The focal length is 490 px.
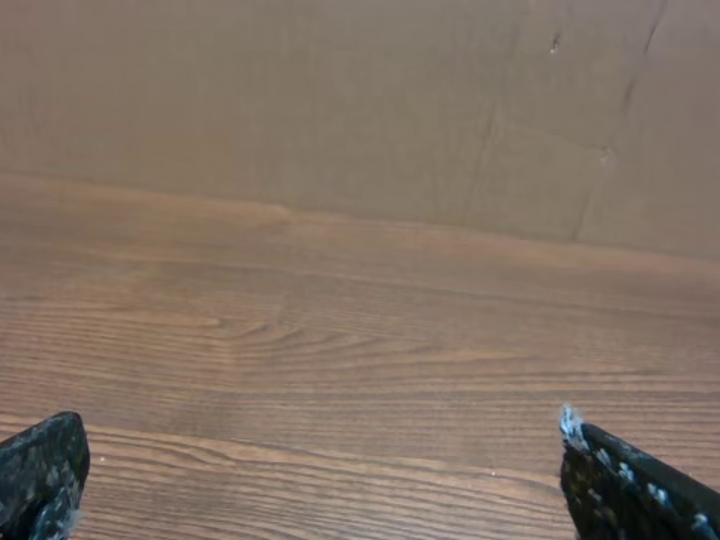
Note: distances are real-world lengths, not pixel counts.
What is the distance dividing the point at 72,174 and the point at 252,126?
0.24m

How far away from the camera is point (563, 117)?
57.4 centimetres

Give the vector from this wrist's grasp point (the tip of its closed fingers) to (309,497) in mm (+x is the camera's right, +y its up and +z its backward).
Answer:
(-22, -93, -175)

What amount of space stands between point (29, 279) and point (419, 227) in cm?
41.9

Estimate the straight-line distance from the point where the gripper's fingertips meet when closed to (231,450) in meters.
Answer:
0.22

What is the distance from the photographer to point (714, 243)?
0.65 meters

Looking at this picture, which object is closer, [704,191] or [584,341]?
[584,341]

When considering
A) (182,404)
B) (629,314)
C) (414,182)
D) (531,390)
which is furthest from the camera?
(414,182)

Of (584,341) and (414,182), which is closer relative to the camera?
(584,341)

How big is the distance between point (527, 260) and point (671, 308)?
14.9 centimetres

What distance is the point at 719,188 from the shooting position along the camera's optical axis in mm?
617

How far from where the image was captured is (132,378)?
325 mm

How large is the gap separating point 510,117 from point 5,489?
23.24 inches

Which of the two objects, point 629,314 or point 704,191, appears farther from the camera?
point 704,191

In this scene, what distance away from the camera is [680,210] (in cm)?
63.0

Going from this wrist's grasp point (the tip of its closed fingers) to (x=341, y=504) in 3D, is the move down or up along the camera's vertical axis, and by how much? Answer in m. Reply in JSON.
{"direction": "down", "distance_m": 0.096}

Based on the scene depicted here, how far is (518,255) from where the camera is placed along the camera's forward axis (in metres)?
0.58

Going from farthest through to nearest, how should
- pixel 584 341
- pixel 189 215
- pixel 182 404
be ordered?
pixel 189 215 > pixel 584 341 > pixel 182 404

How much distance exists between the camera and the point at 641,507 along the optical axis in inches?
2.97

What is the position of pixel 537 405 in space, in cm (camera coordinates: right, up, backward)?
(12.9, -9.9, -36.3)

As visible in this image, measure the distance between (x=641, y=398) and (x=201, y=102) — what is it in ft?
1.73

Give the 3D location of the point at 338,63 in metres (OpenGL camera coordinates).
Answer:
(-0.025, 0.230, -0.542)

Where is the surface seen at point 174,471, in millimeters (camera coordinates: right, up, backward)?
(-105, -114, -269)

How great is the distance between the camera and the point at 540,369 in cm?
39.9

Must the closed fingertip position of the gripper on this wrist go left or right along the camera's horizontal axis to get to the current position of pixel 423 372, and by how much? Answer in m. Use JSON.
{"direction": "right", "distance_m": 0.054}

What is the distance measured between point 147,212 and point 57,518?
0.52 m

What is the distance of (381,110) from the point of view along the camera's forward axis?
0.57m
